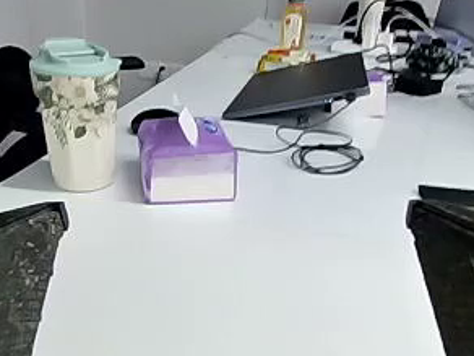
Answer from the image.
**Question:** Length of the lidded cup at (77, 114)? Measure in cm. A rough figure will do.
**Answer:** close to 16 cm

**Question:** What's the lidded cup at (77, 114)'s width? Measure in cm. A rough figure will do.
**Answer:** 7 cm wide.

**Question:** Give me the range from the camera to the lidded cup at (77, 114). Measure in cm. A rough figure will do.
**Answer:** Roughly 49 cm from the viewpoint.

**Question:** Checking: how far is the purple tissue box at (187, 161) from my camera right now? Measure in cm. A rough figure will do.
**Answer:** The purple tissue box at (187, 161) sits about 51 cm away.

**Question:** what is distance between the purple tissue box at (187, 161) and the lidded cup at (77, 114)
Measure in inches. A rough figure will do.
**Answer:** Around 5 in, point to point.

